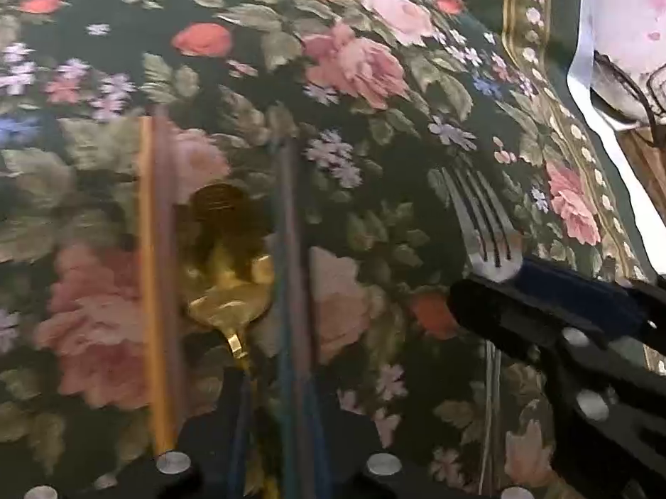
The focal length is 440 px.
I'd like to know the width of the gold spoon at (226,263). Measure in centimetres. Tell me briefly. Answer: The gold spoon at (226,263) is roughly 3.2 cm across.
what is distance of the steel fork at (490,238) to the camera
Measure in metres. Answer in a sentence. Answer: Along the camera's viewing axis, the steel fork at (490,238) is 0.139 m out.
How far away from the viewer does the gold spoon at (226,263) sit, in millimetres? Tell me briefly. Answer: The gold spoon at (226,263) sits 147 mm from the camera.
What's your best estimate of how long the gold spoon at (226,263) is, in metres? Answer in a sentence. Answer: Measured end to end, the gold spoon at (226,263) is approximately 0.052 m.
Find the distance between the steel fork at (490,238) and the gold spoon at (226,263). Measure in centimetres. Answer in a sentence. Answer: Measured point to point, the steel fork at (490,238) and the gold spoon at (226,263) are 9.2 cm apart.
